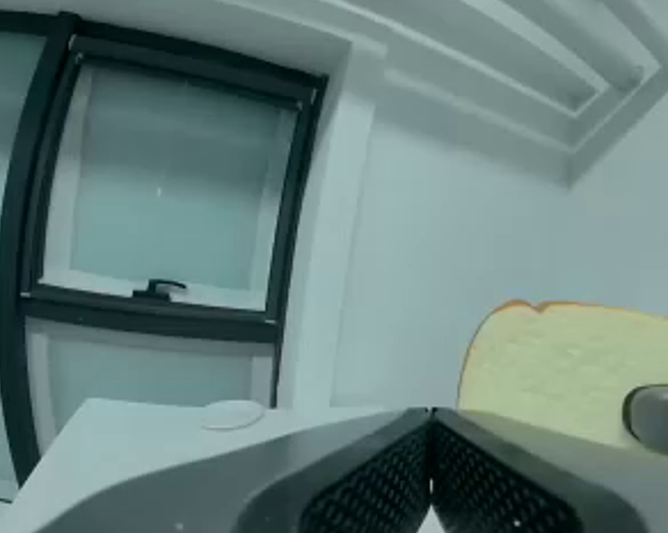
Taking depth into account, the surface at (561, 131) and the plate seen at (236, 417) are 151.6 cm apart.
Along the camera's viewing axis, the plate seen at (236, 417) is 84.4 cm out.
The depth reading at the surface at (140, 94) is 102.7 cm.
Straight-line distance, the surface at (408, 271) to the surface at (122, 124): 102.0 cm.
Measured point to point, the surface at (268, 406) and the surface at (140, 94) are 113.8 cm apart.
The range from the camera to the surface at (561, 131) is 114.1 cm.
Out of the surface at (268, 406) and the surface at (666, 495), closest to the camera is the surface at (666, 495).
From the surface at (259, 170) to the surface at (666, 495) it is 122.4 cm.
